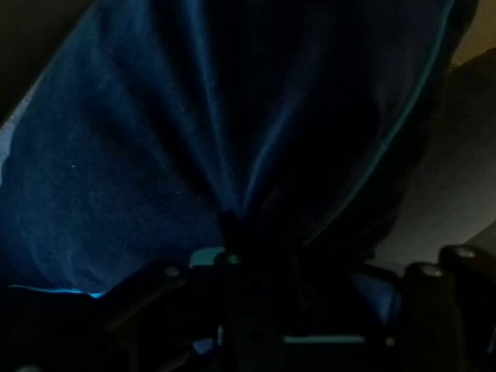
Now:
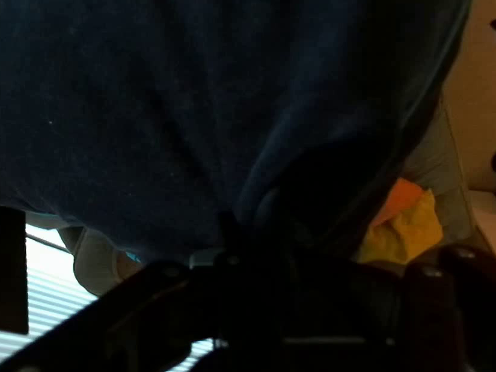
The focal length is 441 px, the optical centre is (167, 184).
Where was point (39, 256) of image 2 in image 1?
out of view
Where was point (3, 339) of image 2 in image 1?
out of view
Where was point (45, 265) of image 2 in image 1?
out of view
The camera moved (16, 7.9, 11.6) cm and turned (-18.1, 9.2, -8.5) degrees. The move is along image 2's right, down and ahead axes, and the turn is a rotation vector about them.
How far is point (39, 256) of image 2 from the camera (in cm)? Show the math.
In image 1: out of view, so can't triangulate
Depth by eye ~ 110.2 cm
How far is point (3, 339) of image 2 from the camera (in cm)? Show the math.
In image 1: out of view, so can't triangulate
Depth by eye ~ 91.9 cm
